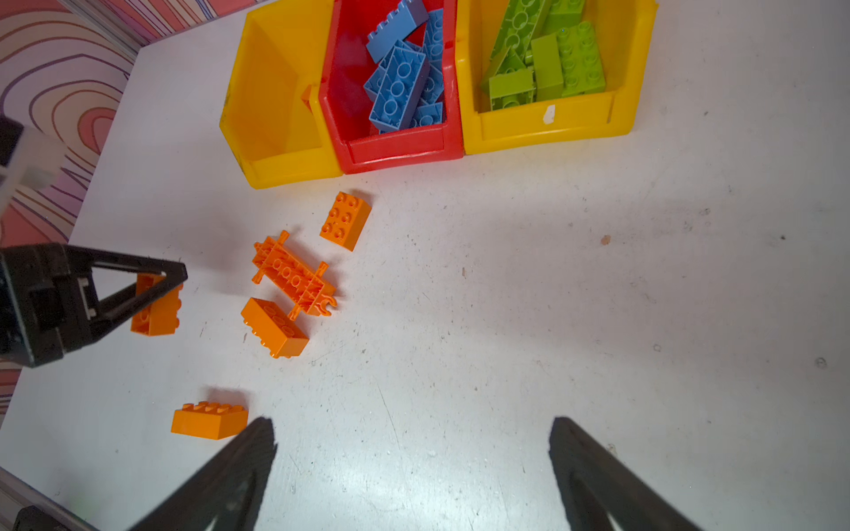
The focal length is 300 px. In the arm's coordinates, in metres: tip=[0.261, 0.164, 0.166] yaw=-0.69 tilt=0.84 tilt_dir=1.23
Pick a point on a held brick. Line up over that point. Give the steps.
Held brick: at (158, 312)
Spot straight below the gripper: (475, 394)
Offset right in the picture ≈ -0.274 m
Offset up in the picture ≈ 0.066 m
Picture right, in the arm's axes = (cos(yaw), sin(yaw)) = (cos(-0.69), sin(-0.69)) = (0.771, -0.637)
Picture up, in the arm's axes = (-sin(yaw), cos(yaw)) = (0.637, 0.771)
Move = offset right * picture right + offset up * picture up = -0.274 * (0.771, -0.637) + 0.066 * (0.637, 0.771) = (-0.169, 0.225) m
New position = tip + move = (0.261, 0.164) + (-0.169, 0.225) = (0.092, 0.389) m
Length of the move = sqrt((-0.169)^2 + 0.225^2) = 0.281 m
Already lined up (within 0.02 m)? 0.281 >= 0.02, so no
